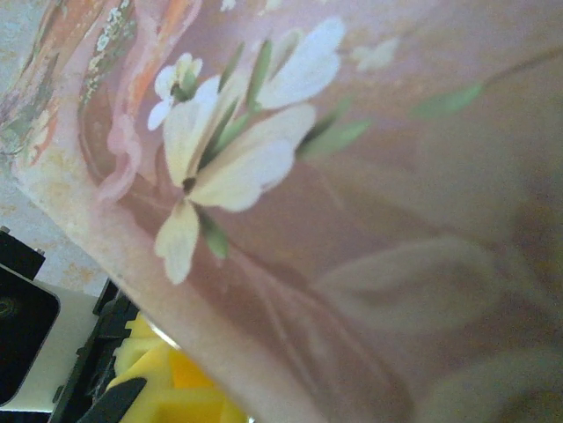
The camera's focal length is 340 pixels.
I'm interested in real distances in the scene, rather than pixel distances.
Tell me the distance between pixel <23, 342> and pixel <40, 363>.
15 millimeters.
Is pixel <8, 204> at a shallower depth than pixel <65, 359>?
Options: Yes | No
No
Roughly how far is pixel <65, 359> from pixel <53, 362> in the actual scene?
5 millimeters.
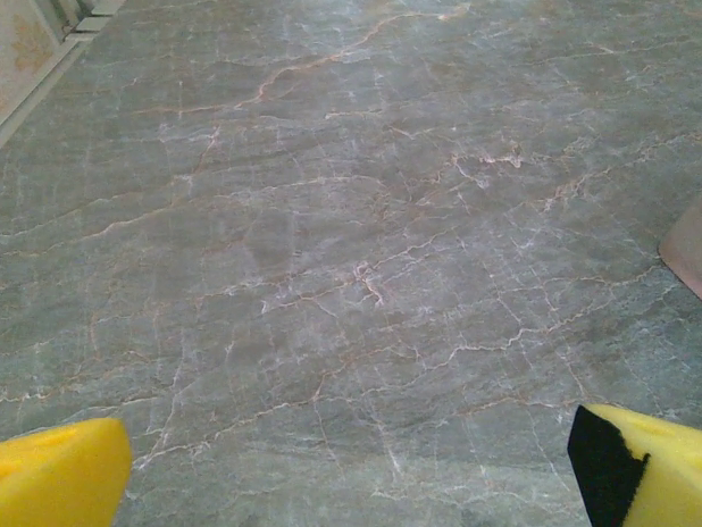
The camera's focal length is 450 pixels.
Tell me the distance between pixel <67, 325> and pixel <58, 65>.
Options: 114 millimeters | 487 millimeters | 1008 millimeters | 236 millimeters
236 millimeters
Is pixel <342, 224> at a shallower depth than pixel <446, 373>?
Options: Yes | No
No
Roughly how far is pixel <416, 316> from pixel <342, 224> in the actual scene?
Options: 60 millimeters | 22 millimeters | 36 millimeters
60 millimeters
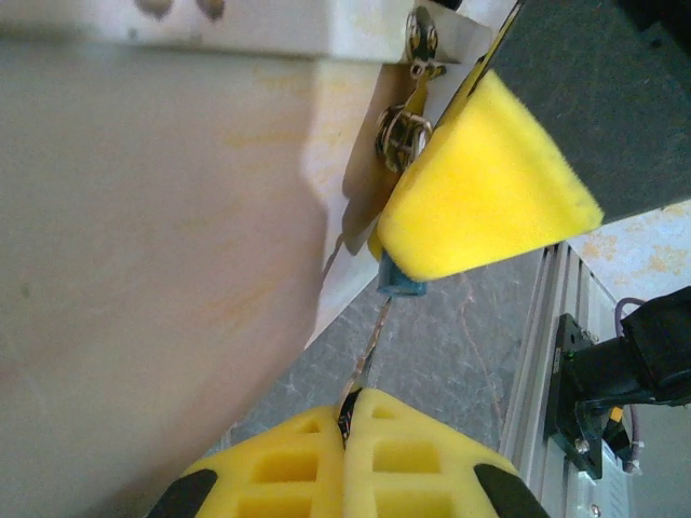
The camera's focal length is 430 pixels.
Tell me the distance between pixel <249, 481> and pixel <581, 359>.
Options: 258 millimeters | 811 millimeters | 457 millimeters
457 millimeters
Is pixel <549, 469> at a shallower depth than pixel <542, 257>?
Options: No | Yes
Yes
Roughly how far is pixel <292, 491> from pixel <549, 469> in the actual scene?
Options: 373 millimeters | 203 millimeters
373 millimeters
